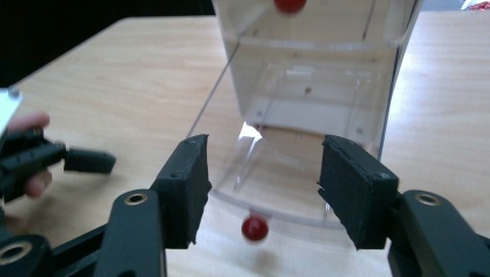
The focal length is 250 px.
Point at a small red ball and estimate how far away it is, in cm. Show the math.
Position in the image: (254, 226)
Opposite edges: (242, 227), (267, 227)
Apparent size = 267 − 242 = 25 px
True size ≈ 1.6 cm
Distance = focal length × true size / apparent size = 250 × 1.6 / 25 = 16.0 cm
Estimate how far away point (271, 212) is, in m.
0.197
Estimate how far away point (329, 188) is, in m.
0.092
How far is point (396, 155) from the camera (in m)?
0.215
